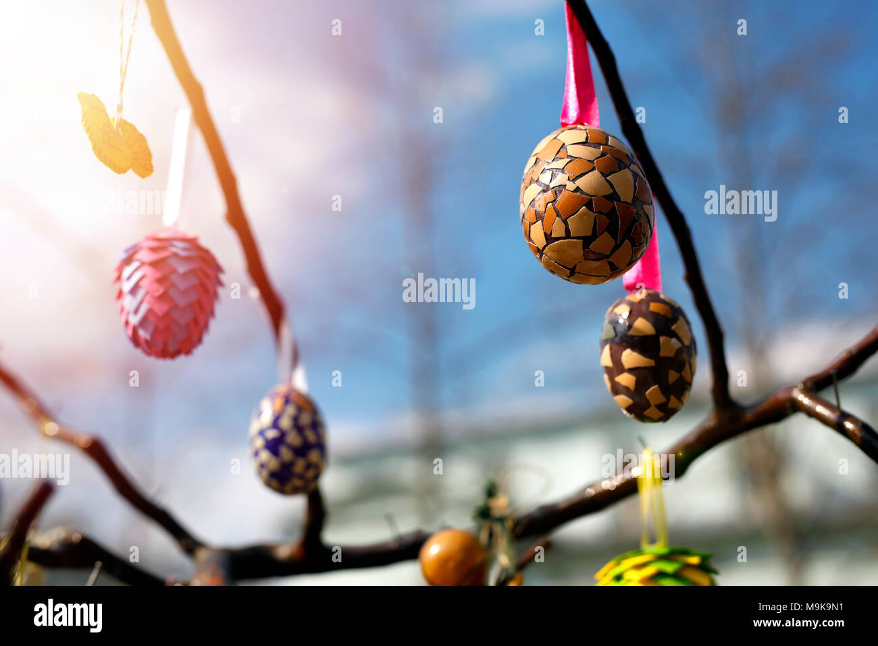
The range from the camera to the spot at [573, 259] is 373 mm.
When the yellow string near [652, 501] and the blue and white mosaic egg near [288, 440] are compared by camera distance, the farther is the blue and white mosaic egg.
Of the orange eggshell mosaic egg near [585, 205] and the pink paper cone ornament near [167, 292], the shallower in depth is the orange eggshell mosaic egg.
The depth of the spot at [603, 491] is 506 mm.
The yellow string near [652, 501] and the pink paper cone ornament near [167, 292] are 254 mm apart.
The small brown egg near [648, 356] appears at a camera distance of 416 mm.
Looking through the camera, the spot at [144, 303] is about 437 mm away.
